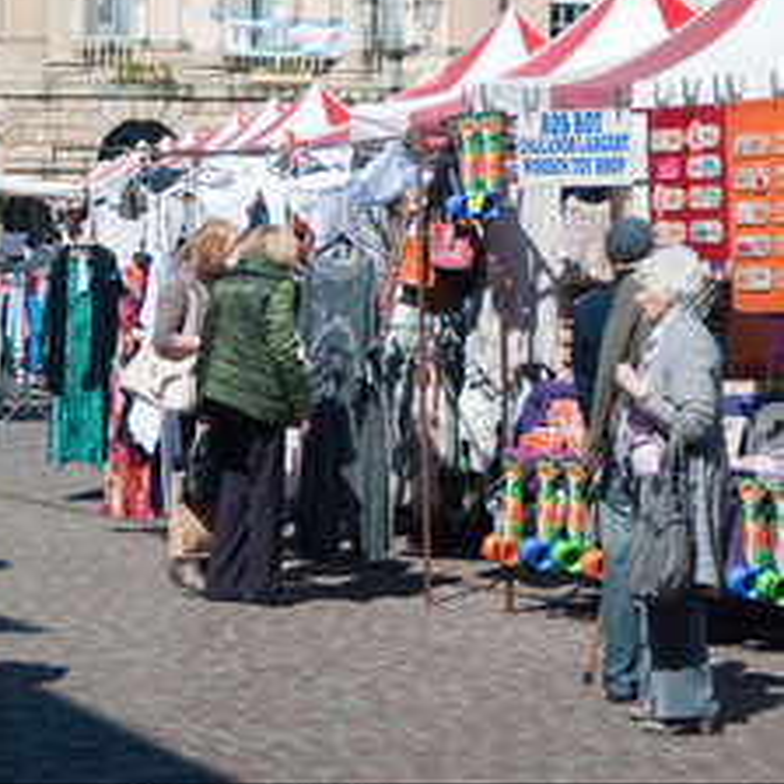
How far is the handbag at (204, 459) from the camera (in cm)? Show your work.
Endpoints: (204, 424), (200, 503)
Real span ~ 42.5 cm
Apparent span = sqrt((204 - 200)**2 + (503 - 424)**2) = 79 px
Focal length ~ 2480 px
Distance from the camera = focal length * real span / apparent span = 2480 * 42.5 / 79 = 1334.2 cm
